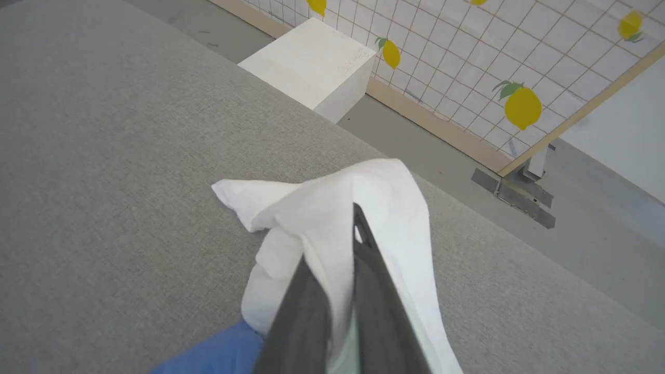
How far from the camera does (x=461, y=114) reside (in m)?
0.667

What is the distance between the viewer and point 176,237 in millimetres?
181

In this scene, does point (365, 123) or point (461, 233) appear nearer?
point (461, 233)

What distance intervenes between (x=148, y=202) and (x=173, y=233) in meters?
0.034

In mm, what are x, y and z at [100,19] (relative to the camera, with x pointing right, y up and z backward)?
(-286, 206, -298)

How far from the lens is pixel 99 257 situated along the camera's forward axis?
6.56 inches

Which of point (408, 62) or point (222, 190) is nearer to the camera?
point (222, 190)

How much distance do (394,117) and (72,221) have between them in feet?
2.526

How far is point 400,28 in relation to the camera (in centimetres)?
60.2

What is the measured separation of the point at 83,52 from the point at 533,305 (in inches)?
19.68

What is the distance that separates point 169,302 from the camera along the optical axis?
16.1 cm

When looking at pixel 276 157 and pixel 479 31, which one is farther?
pixel 479 31

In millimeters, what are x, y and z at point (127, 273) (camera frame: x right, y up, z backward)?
(-135, -58, -165)

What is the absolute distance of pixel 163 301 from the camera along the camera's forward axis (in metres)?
0.161

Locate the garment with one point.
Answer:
(312, 207)

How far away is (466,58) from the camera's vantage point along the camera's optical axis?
22.21 inches

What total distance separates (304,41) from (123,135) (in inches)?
22.99

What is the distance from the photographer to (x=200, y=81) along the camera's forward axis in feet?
0.873
